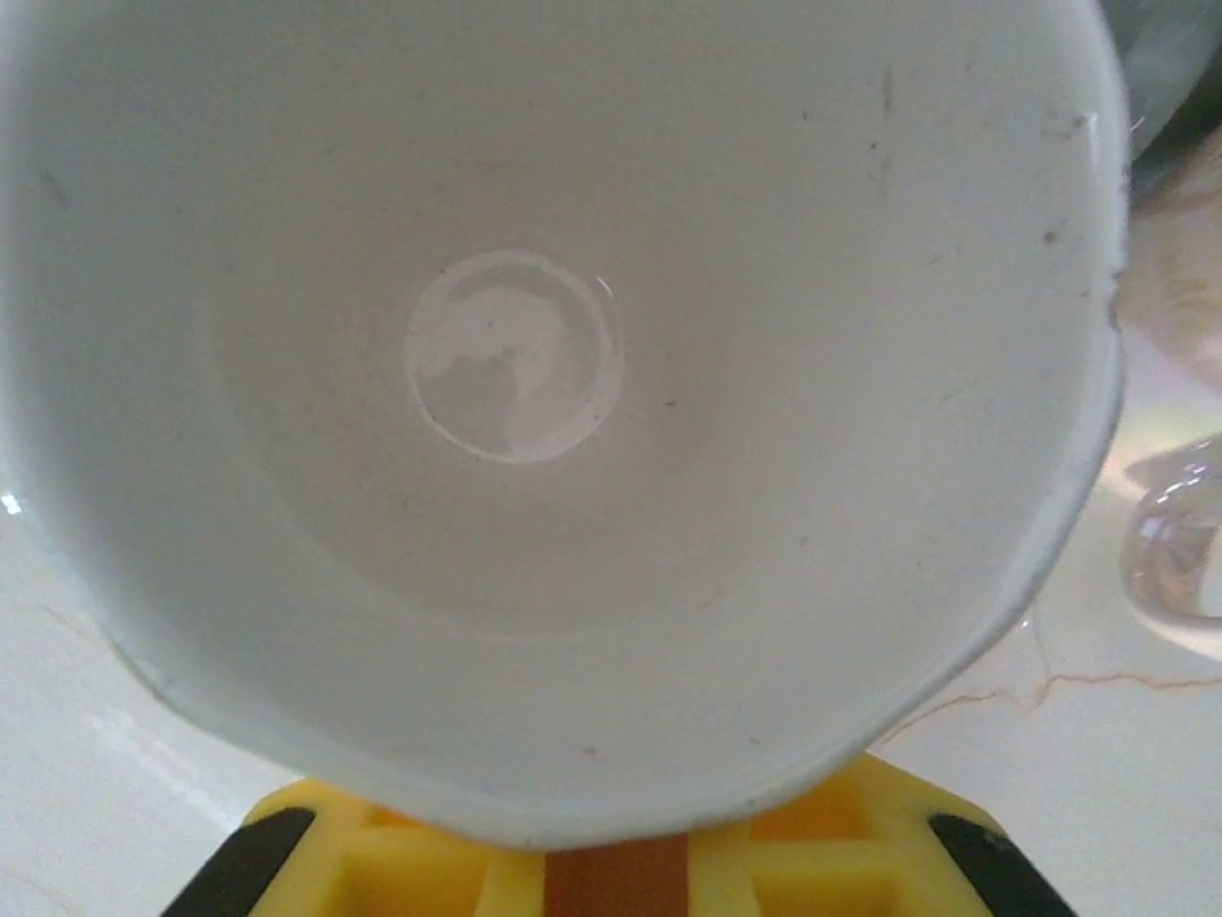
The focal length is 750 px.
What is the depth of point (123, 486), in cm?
5.8
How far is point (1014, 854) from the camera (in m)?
0.058
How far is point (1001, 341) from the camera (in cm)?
6.7
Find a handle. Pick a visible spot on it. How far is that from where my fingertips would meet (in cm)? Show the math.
Where the fingertips would meet: pixel (618, 726), depth ≈ 9.4 cm
Handle: pixel (1173, 553), depth ≈ 20.6 cm
Ahead = object depth - fingertip depth = 20.6 - 9.4 = 11.2 cm
Right of the fingertips ≈ 15.6 cm
Down from the fingertips ≈ -0.7 cm
Straight-line distance = √(ahead² + right² + down²) = √(11.2² + 15.6² + (-0.7)²) = 19.2 cm
